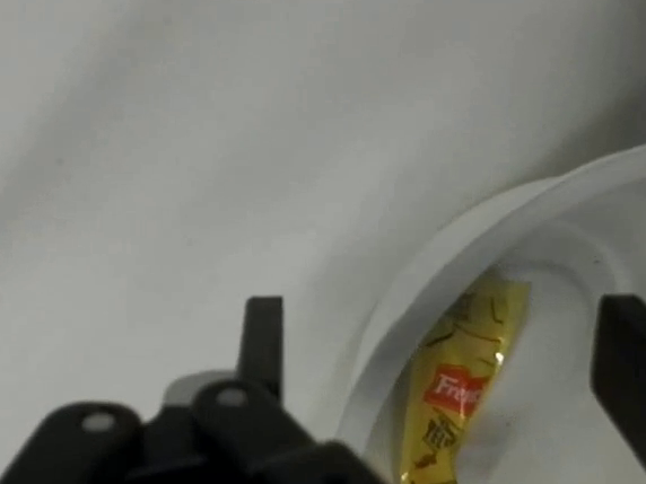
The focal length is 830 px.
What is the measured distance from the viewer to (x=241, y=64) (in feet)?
0.61

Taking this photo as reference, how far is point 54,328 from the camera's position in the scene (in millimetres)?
196

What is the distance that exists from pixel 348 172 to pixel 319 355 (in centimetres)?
5.1

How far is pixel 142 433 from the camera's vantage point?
0.11 metres

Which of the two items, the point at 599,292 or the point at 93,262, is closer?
the point at 93,262

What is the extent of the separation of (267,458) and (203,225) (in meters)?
0.10

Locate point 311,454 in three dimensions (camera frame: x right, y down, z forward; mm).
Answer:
(-2, 26, 100)

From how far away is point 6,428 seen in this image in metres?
0.20

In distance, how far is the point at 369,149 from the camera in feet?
0.66

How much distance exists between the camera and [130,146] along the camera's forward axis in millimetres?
184

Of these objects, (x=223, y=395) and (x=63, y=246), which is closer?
(x=223, y=395)

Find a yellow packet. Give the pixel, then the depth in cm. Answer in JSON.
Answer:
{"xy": [464, 388], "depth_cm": 21.9}

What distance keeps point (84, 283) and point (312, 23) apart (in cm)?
8.0

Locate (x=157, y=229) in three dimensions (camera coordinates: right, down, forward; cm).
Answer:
(-3.9, -0.3, 19.4)

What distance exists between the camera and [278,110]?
0.629ft

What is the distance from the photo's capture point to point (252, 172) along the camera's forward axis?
0.20 m

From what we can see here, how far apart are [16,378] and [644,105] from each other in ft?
0.57

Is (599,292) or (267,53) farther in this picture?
(599,292)
